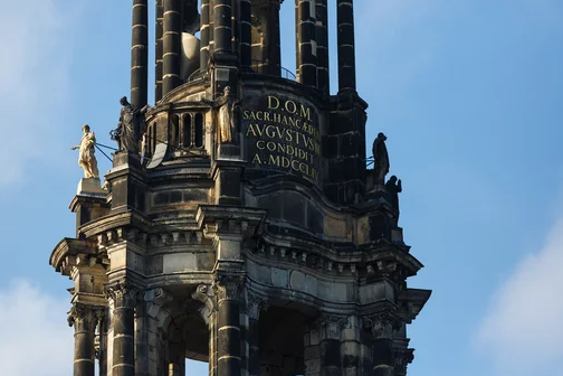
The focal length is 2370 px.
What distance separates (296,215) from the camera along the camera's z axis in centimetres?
6913

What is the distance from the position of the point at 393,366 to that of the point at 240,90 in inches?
366

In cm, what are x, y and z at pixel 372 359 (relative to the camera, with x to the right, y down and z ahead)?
(265, 499, 6902)

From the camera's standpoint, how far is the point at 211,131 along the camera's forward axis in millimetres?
69307

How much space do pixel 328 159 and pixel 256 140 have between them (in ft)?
8.87

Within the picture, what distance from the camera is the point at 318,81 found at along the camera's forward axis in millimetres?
72429

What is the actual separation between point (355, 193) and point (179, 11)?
840 centimetres

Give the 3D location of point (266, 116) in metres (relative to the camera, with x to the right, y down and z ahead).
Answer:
(-0.45, -2.11, 70.43)

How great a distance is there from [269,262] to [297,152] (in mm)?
3946

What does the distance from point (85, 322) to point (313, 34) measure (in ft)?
38.2

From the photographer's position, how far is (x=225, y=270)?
66506 millimetres

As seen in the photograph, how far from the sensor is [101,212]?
69875 mm

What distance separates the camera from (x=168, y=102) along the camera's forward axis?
70.9m

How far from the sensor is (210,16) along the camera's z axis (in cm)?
7186

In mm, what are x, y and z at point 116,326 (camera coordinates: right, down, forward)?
(-4620, 3868, 66447)

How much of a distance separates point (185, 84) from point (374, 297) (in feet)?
28.2

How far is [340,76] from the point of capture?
7262 cm

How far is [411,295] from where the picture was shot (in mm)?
72199
